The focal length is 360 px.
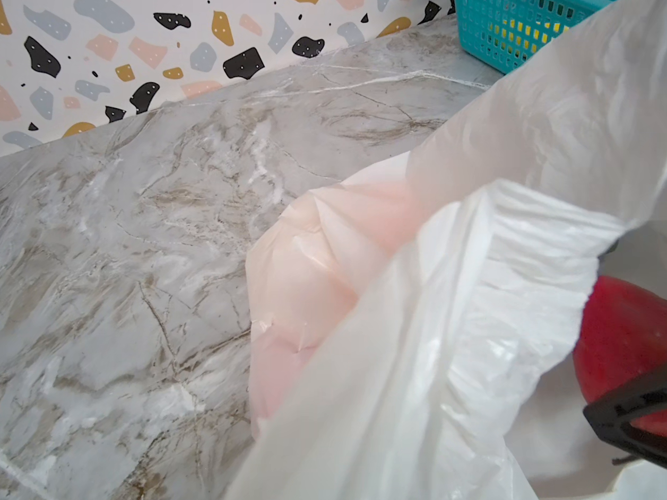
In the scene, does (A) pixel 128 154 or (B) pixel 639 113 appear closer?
(B) pixel 639 113

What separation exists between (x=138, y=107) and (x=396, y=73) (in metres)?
0.374

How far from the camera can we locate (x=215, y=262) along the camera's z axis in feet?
1.095

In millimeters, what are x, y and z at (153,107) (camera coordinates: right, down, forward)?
(-268, -195, 546)

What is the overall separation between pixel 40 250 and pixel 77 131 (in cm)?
23.5

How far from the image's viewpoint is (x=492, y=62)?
0.450m

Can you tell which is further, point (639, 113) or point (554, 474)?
point (554, 474)

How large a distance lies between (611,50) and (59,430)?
1.224 ft

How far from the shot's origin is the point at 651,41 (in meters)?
0.108

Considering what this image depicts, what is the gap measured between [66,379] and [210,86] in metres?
0.427

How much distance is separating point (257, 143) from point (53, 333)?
275 millimetres

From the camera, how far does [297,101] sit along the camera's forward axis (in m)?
0.477

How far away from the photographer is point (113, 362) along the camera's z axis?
0.285 meters

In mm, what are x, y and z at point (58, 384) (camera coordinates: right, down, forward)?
(-225, 103, 279)

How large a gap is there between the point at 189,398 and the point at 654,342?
272 mm

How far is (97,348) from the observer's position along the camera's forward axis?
295mm

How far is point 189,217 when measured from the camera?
1.229ft

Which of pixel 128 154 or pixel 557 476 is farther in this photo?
pixel 128 154

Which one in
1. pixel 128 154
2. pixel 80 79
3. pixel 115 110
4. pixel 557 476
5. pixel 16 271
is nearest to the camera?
pixel 557 476

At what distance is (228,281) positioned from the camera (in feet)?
1.047

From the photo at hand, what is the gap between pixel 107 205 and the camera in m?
0.402

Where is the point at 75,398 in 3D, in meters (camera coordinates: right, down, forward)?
(-0.204, 0.110, 0.270)

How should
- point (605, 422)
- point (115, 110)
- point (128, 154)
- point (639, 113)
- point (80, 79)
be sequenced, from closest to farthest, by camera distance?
point (639, 113), point (605, 422), point (128, 154), point (80, 79), point (115, 110)
